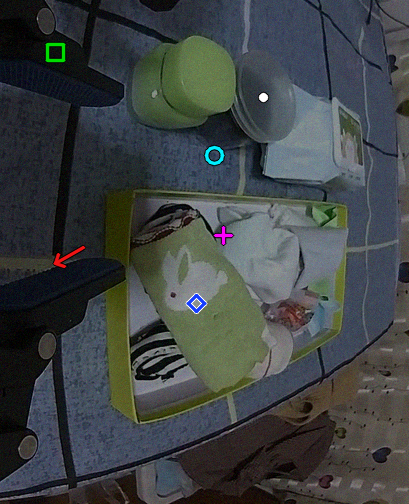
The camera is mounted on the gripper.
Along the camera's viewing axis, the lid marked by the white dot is 242 millimetres out.
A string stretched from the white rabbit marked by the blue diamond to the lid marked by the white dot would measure 154 millimetres.
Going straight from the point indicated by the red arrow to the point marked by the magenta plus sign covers 121 millimetres.
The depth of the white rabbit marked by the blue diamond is 212 millimetres.
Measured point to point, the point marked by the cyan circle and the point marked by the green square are 219 millimetres apart.
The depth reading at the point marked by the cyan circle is 285 millimetres.
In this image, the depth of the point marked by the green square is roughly 73 millimetres.
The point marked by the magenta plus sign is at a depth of 262 millimetres.
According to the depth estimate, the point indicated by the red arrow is 201 millimetres from the camera.
